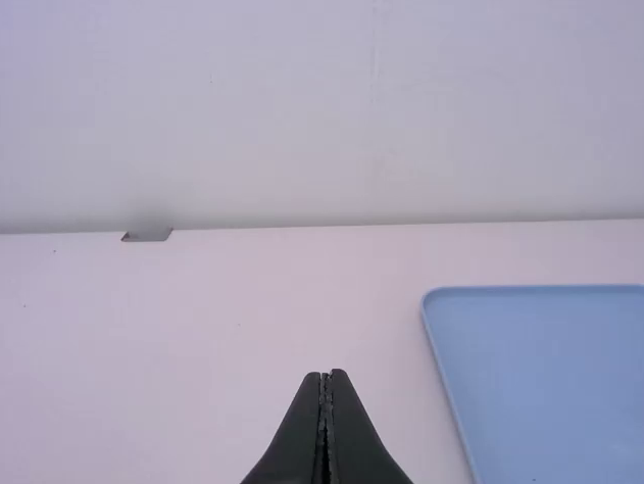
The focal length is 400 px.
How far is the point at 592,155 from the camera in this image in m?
0.571

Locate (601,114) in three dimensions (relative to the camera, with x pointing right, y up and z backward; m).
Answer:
(0.383, 0.174, -0.542)

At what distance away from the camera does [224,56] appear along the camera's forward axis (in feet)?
1.625

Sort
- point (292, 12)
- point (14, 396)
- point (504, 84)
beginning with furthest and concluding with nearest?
point (504, 84), point (292, 12), point (14, 396)

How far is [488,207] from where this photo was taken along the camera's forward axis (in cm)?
60.7

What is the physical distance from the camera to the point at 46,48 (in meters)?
0.485

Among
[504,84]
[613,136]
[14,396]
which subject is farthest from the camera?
[613,136]

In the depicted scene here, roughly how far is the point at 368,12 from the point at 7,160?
20.57 inches

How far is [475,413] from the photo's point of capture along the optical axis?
1.002ft

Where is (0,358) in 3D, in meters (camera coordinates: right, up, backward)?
(-0.297, -0.108, -0.367)

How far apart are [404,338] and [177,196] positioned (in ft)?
1.280

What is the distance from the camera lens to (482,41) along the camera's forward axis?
1.611 ft

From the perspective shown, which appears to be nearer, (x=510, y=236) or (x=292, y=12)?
(x=292, y=12)

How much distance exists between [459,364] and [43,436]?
337 mm

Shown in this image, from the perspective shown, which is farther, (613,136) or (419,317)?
(613,136)

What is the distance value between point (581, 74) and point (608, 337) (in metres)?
0.345

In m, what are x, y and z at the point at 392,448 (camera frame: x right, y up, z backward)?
(0.051, -0.149, -0.285)

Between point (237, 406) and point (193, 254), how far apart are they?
0.252 m

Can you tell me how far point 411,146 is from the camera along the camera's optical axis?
55.9cm

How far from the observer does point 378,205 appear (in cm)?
60.3

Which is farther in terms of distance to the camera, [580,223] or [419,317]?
[580,223]

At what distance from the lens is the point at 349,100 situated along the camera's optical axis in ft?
1.725

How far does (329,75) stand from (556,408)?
434 mm
